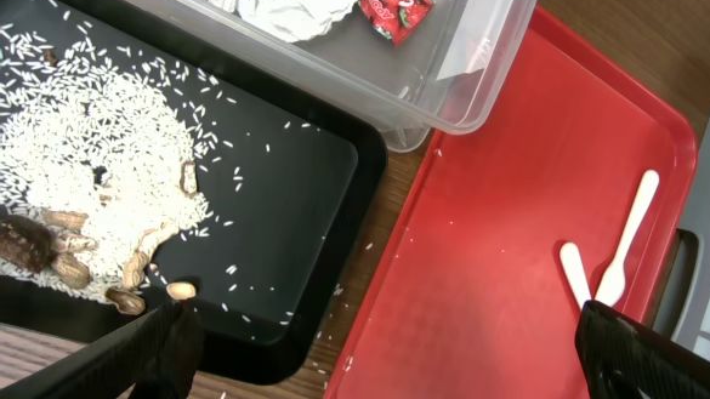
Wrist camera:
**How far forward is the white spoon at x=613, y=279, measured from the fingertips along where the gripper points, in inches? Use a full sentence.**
Along the tool axis, the white spoon at x=613, y=279 sits beyond the tool tip by 9.5 in.

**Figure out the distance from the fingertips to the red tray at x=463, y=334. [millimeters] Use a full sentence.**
The red tray at x=463, y=334 sits 278 mm from the gripper's fingertips.

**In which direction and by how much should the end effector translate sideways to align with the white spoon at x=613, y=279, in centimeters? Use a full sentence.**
To line the gripper up with the white spoon at x=613, y=279, it needs to move 22.7 cm right.

